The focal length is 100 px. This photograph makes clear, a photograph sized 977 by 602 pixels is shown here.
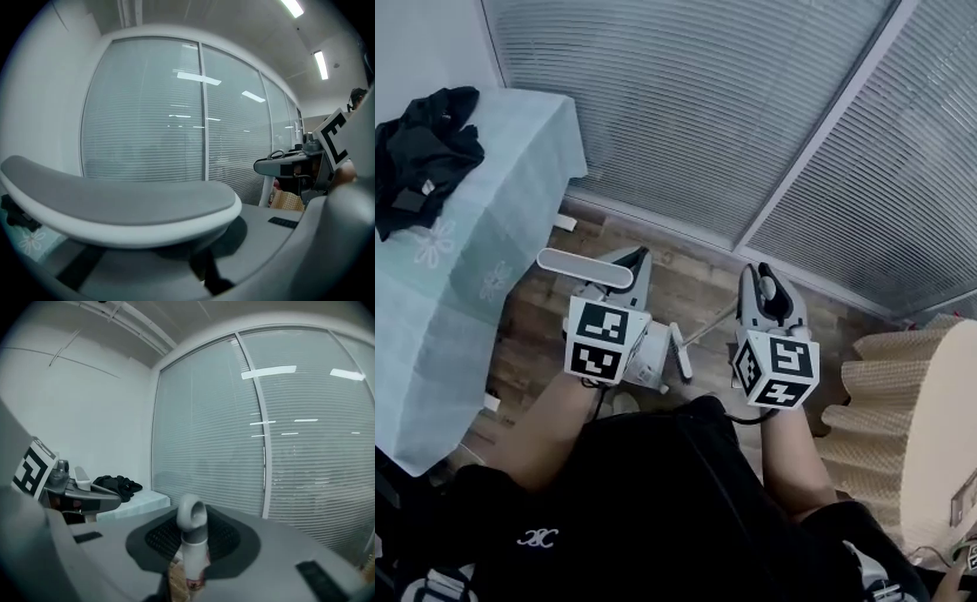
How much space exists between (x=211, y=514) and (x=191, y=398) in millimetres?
940

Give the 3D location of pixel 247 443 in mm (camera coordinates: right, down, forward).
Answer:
(378, -56, 556)

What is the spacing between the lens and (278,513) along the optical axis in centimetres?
38.6

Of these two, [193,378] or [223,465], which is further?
[193,378]

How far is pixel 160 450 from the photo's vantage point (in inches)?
40.43

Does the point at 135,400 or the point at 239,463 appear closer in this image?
the point at 239,463

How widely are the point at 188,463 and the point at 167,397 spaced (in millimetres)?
793

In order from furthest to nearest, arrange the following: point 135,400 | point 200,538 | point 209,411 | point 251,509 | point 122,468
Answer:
point 135,400, point 122,468, point 209,411, point 251,509, point 200,538

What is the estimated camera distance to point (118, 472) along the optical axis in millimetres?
1039

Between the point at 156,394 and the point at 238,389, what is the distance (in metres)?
1.023

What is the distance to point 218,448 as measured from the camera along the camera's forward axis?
26.46 inches

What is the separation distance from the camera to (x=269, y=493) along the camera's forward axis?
1.439 ft

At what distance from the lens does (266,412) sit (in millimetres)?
485

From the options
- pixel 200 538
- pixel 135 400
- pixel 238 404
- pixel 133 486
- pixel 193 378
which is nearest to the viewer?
pixel 200 538

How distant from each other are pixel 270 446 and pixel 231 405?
0.385 metres

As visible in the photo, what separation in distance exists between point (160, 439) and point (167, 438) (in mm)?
102

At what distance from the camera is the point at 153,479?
1070 millimetres

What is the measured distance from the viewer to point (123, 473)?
1.086m

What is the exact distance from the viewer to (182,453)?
2.804ft

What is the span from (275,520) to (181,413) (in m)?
1.106

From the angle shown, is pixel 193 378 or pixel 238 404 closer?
pixel 238 404

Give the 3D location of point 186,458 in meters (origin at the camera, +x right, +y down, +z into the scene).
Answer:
(-0.006, 0.055, 0.822)

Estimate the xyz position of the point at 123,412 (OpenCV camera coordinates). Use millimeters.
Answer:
(-805, -486, 1111)
